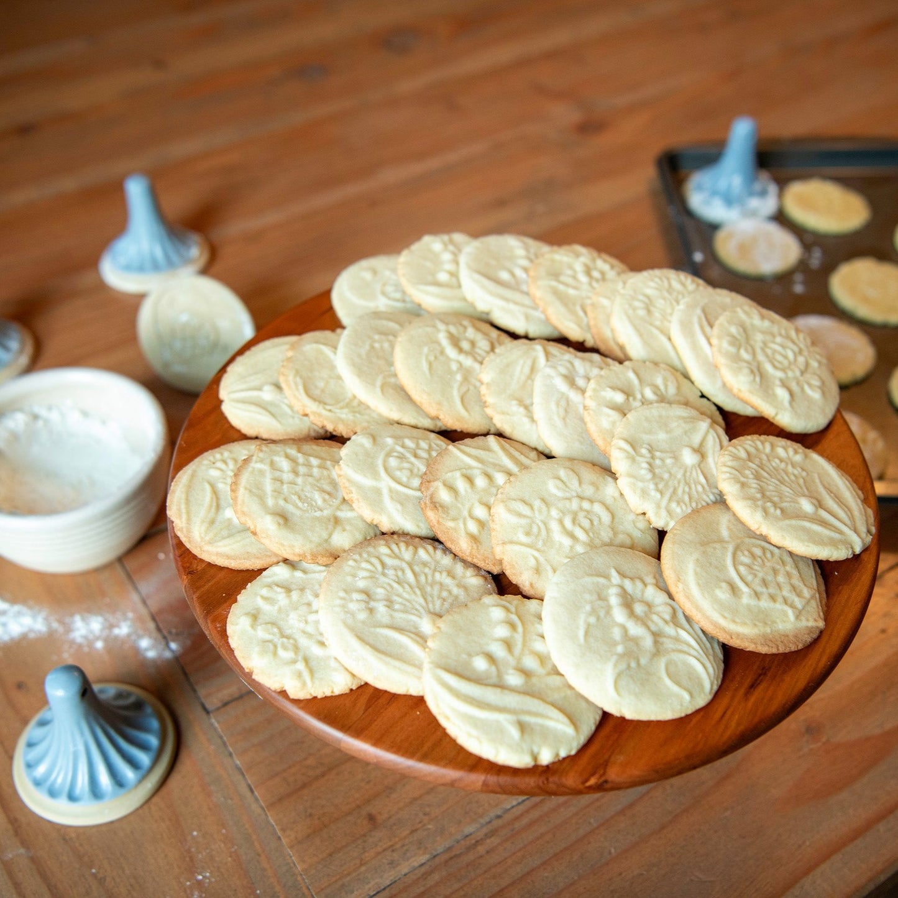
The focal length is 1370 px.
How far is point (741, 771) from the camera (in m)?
0.643
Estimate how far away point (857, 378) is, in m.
0.807
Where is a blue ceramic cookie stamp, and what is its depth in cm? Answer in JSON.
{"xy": [92, 751], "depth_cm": 60.9}
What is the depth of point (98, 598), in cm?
70.1
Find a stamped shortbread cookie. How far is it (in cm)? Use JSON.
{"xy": [629, 639], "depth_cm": 52.4}
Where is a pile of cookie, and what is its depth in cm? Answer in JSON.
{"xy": [518, 503], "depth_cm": 55.4}
